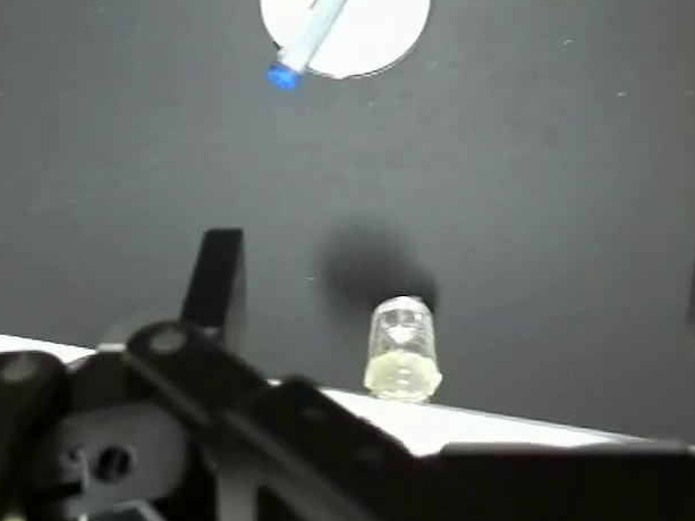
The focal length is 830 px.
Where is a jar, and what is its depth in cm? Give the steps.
Position in the image: (401, 350)
Edge pixels: (367, 350), (435, 350)
Size in pixels = 435 − 367 = 68 px
True size ≈ 5.2 cm
Distance from the camera = focal length × true size ÷ size in pixels = 830 × 5.2 ÷ 68 = 63.5 cm
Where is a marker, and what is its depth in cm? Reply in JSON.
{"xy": [325, 9], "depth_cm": 45.2}
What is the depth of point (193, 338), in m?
0.116
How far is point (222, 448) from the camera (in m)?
0.093
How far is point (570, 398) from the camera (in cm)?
74.6
